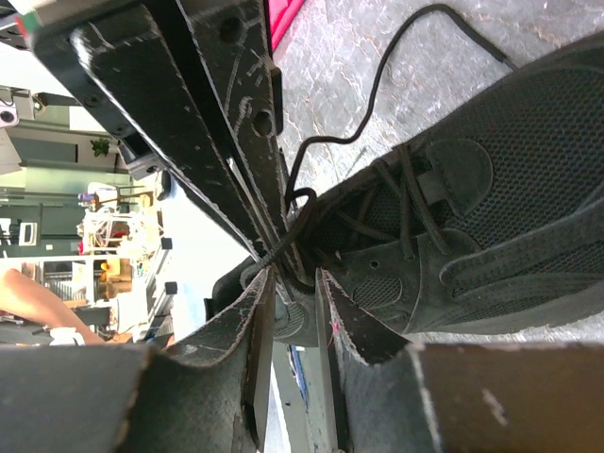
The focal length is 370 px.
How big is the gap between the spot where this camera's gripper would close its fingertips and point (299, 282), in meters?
0.012

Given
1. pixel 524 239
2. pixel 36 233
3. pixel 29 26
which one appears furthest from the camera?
pixel 36 233

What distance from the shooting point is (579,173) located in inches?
4.53

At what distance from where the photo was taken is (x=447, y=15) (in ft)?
0.748

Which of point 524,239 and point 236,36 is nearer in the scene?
point 236,36

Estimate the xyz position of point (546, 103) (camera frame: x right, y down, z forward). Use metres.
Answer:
(0.082, -0.041, 0.122)

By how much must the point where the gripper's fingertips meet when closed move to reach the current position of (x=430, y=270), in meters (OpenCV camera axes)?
(0.055, -0.003, 0.002)

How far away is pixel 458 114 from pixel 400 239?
0.055 metres

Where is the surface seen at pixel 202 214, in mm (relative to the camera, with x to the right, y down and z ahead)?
(-173, -22, 654)

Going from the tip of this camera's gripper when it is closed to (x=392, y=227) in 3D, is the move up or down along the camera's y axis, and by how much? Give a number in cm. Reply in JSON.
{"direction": "up", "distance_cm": 2.0}

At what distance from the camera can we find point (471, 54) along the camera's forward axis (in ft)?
0.705

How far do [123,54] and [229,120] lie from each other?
37mm

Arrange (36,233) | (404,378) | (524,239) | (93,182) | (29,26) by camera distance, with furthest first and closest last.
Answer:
(93,182)
(36,233)
(524,239)
(29,26)
(404,378)

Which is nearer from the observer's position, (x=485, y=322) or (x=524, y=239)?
(x=524, y=239)

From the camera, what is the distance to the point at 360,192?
16.7 centimetres

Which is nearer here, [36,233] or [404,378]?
[404,378]

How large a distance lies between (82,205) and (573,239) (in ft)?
16.085

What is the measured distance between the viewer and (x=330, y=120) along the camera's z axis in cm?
33.4

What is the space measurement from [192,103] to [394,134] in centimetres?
18.7

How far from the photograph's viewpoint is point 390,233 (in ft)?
0.518

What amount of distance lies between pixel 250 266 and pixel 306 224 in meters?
0.092

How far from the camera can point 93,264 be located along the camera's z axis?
12.118 feet

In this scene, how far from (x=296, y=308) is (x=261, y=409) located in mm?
88

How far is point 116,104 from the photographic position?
10.4cm

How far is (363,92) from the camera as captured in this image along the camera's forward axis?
0.968 ft

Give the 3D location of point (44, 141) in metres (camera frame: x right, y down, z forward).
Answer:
(-2.928, -0.989, 4.188)

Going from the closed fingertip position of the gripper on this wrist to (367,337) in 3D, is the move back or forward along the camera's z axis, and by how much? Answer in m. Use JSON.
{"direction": "back", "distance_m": 0.067}
